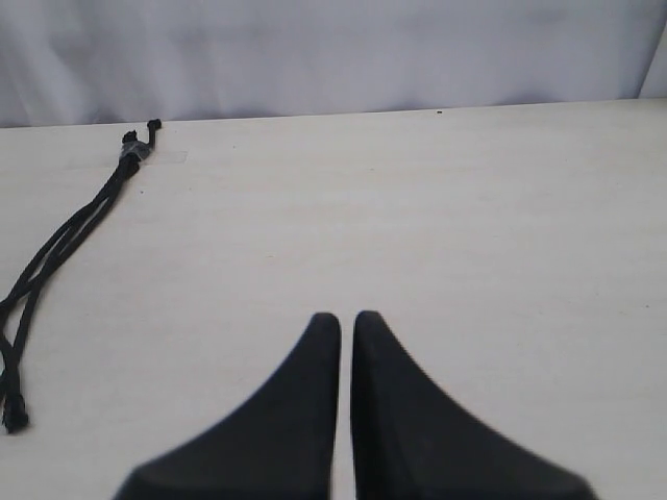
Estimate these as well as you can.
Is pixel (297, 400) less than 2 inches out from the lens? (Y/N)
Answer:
N.
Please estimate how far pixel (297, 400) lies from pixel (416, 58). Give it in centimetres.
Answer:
Around 64.9 centimetres, point to point.
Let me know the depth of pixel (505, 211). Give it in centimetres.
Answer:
It's roughly 49.3 centimetres from the lens.
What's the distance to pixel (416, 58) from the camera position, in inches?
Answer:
Somewhere near 26.2 inches.
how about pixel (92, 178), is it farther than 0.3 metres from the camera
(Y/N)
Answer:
Y.
